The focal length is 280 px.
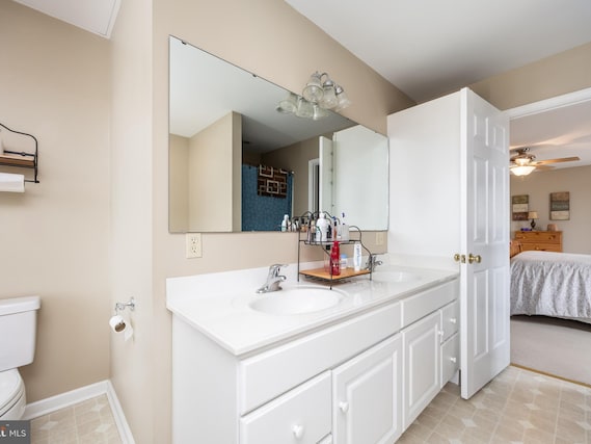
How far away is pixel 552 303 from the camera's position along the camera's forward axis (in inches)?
130

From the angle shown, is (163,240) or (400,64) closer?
(163,240)

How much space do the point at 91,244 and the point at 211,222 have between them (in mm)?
1071

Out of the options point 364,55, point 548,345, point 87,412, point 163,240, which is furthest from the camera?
point 548,345

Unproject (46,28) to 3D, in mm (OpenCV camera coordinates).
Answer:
(-1501, -1162, 1631)

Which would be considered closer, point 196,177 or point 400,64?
point 196,177

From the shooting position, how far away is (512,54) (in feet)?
6.85

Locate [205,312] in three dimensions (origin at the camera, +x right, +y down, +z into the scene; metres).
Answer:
(-0.35, 0.34, 1.05)

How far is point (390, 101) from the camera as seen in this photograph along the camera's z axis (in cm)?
244

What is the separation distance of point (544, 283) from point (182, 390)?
4110mm

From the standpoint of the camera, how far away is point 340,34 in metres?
1.86

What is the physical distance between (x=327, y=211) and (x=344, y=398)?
106 centimetres

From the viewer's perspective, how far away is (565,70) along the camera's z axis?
203cm

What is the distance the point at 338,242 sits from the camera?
60.0 inches

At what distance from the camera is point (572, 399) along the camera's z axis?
1.87 meters

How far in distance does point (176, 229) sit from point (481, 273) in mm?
2030

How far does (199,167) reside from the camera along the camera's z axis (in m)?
1.28

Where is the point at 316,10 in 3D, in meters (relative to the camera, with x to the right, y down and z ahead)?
(0.12, -1.27, 1.66)

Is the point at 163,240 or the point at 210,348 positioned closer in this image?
the point at 210,348

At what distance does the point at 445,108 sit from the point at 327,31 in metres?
0.99

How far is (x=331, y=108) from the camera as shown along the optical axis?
5.96 ft

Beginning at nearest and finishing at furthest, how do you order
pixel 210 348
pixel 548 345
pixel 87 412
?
pixel 210 348 < pixel 87 412 < pixel 548 345

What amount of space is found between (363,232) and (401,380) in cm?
101
